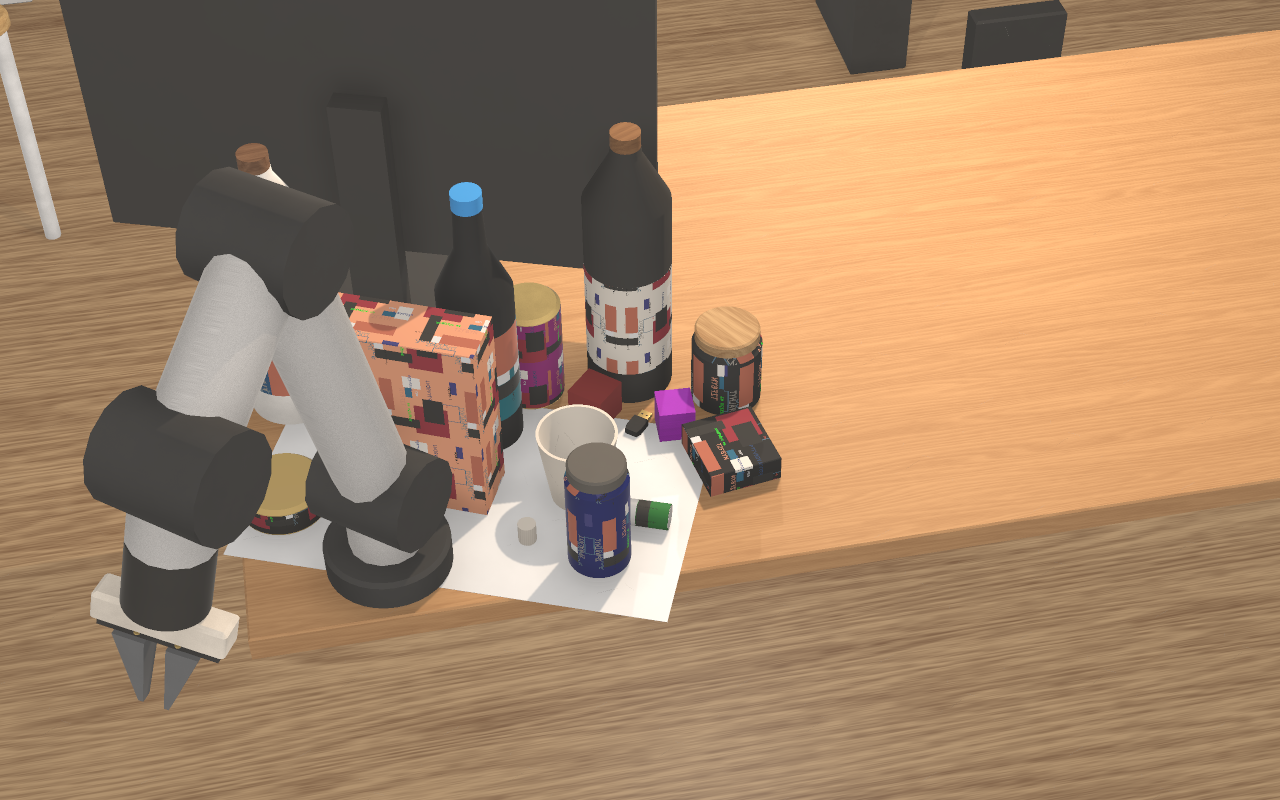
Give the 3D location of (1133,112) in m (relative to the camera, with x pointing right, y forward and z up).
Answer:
(0.599, 2.420, 0.349)

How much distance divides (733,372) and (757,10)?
7.471 ft

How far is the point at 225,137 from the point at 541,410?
428 millimetres

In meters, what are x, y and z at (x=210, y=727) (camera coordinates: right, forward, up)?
(-0.605, 2.810, -0.461)

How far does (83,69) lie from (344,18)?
0.296m

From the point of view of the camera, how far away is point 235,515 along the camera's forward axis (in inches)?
57.50

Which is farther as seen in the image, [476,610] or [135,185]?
[135,185]

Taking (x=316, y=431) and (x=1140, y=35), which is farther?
(x=1140, y=35)

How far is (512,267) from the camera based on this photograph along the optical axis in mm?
2220

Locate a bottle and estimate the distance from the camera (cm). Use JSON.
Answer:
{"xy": [628, 268], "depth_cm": 193.6}

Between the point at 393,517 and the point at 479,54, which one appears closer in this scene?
the point at 393,517

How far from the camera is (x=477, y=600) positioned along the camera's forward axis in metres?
1.868

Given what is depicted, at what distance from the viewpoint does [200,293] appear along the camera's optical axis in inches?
58.51

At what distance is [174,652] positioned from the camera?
5.089 feet

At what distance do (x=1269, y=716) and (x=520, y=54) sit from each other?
5.074ft

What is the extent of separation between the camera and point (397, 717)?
2.820 meters

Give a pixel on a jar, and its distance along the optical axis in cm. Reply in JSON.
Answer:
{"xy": [597, 510], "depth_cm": 181.4}

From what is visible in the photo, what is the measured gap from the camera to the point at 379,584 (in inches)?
72.37

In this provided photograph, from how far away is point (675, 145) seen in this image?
7.814ft
